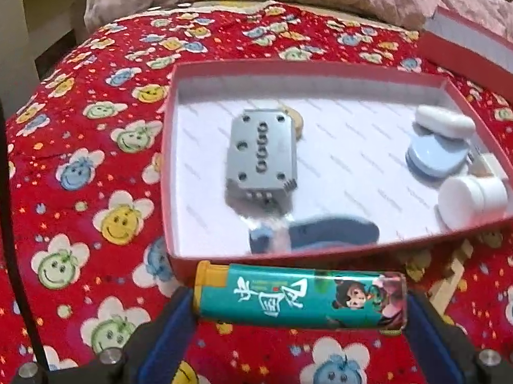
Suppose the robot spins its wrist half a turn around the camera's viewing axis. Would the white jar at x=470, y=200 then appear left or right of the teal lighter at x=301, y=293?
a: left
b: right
a
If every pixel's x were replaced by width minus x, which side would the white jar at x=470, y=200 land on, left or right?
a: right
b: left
b
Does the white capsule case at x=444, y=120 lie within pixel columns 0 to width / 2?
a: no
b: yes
a
